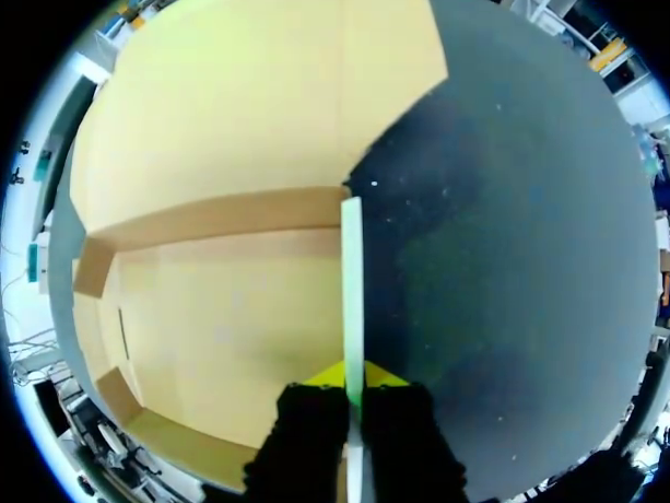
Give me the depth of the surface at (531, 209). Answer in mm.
98 mm
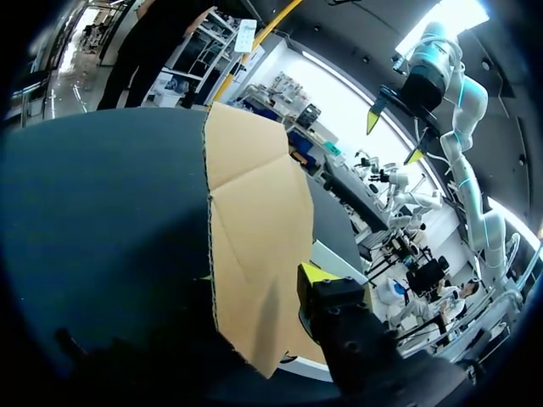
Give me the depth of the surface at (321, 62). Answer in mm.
3546 mm
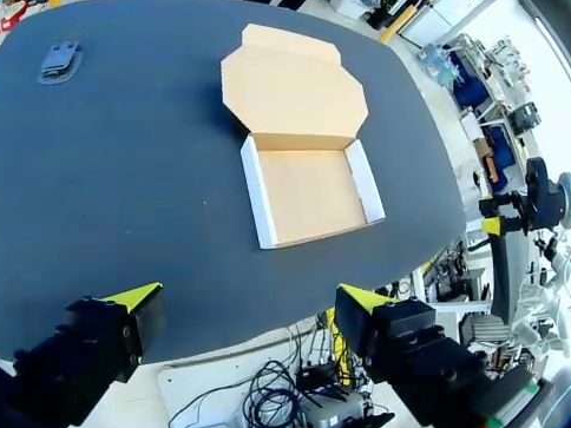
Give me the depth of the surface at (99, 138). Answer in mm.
246 mm
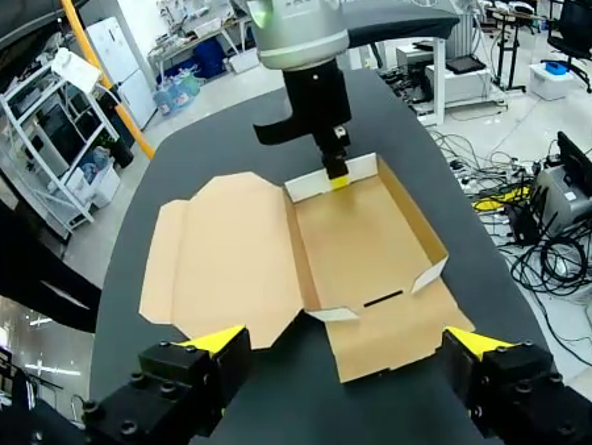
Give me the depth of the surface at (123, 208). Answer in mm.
2288 mm
